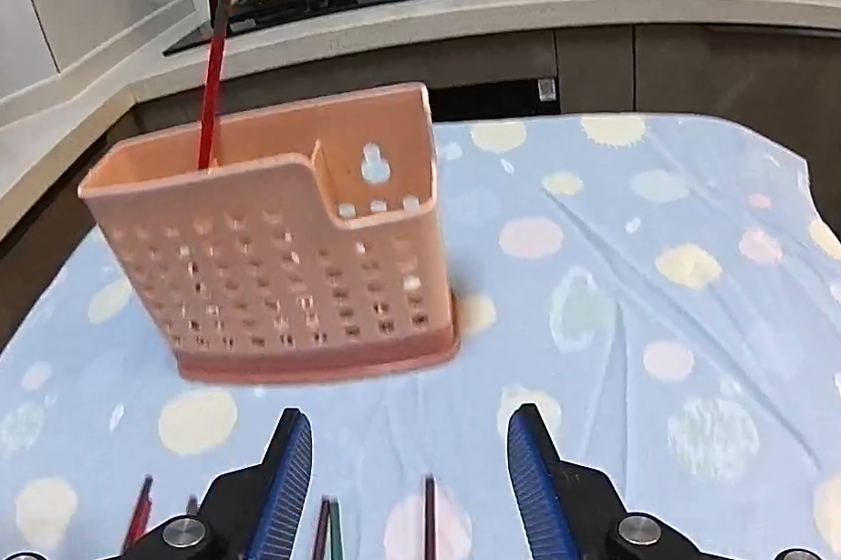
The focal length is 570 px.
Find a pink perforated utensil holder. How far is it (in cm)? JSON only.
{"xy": [278, 264], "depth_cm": 27.9}
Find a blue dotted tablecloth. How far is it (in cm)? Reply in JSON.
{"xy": [680, 309], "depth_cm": 32.3}
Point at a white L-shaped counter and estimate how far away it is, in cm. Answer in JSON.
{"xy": [59, 127], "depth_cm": 71.3}
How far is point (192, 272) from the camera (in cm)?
28.9
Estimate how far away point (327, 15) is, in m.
0.828
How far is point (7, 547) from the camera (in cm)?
25.8
